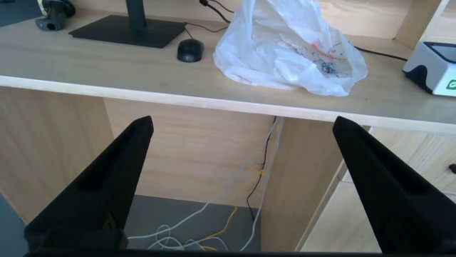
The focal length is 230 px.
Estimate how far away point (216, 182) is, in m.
1.123
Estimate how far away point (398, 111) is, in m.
0.377
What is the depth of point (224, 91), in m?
0.394
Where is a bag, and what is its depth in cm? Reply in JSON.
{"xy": [281, 50], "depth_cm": 34.8}
